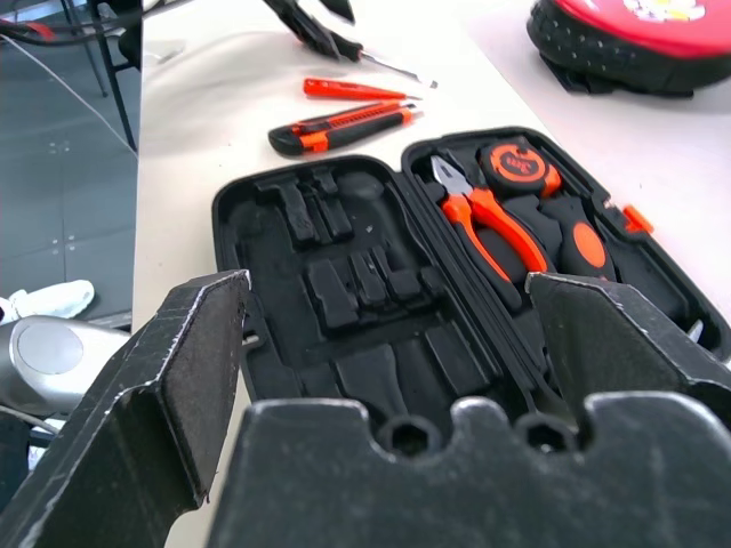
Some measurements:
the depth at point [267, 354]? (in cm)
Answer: 25.5 cm
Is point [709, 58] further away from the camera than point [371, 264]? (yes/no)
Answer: yes
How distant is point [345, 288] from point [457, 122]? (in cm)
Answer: 24.0 cm
